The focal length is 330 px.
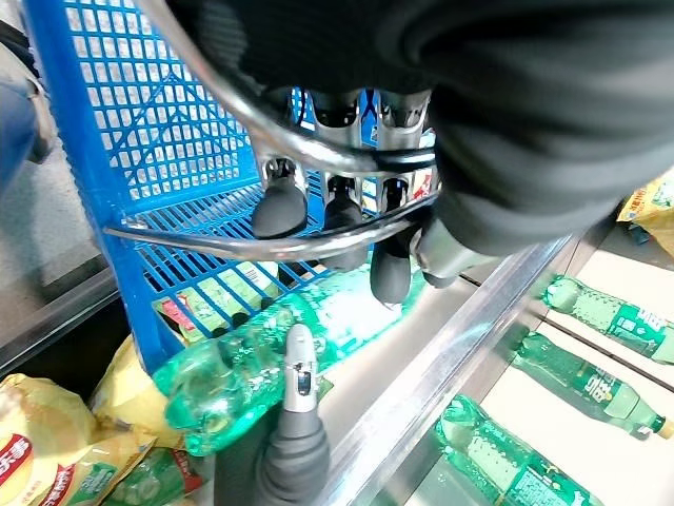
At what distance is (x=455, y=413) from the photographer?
1.360 ft

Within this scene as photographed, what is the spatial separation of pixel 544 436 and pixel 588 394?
9.4 cm

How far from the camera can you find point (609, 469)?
1.570 ft

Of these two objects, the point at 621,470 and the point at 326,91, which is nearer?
the point at 326,91

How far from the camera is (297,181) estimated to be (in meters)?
0.129

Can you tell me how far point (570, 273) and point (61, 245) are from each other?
34.93 inches

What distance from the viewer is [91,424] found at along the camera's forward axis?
1.449 ft

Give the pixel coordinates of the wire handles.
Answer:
(284, 250)

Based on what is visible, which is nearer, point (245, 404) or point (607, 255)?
point (245, 404)

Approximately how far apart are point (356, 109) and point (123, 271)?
0.647 feet

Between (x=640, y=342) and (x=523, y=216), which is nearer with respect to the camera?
(x=523, y=216)

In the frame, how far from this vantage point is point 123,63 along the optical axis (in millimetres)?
294

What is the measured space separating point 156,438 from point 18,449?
15.0 centimetres

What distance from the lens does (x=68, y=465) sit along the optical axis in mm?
396

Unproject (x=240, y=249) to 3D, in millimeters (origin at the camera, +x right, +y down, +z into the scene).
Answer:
(-37, -8, 118)

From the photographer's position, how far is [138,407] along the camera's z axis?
0.462 m

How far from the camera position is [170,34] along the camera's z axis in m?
0.066

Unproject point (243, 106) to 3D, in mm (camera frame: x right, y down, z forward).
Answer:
(-24, -39, 79)
